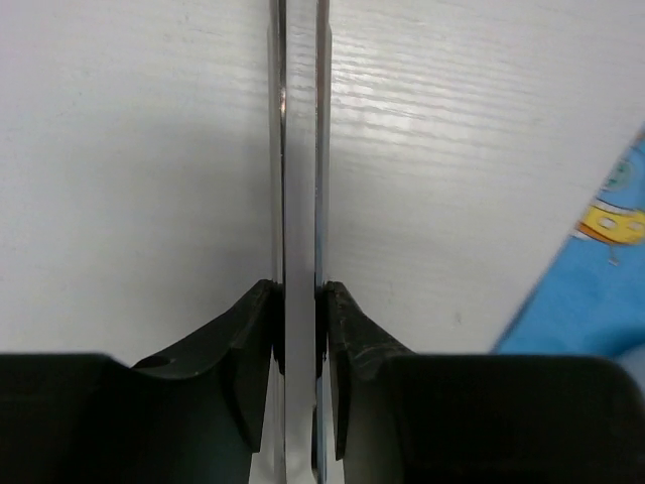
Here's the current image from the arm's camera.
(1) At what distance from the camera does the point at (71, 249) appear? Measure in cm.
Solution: 15.6 centimetres.
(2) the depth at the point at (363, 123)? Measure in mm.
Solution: 146 millimetres.
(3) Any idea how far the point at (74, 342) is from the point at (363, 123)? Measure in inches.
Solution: 5.8 inches.
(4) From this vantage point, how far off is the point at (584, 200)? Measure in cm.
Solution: 15.4 centimetres.
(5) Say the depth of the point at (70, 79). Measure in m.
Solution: 0.140 metres.
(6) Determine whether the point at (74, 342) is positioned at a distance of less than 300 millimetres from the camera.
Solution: Yes.
